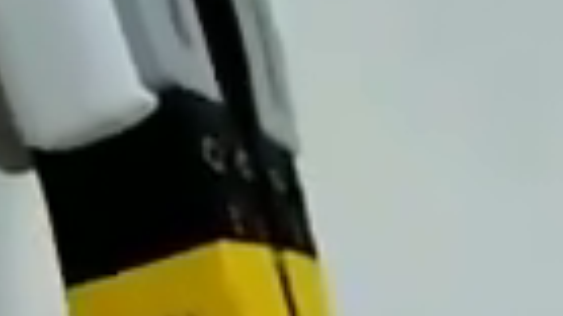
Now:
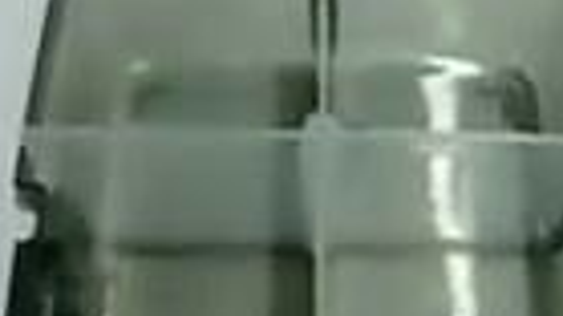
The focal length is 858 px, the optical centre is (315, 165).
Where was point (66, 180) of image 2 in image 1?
out of view
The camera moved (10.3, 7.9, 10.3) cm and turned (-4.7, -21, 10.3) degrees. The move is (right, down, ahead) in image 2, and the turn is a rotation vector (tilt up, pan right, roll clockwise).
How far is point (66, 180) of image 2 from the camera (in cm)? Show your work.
In image 1: out of view, so can't triangulate
Estimated depth ~ 16.1 cm
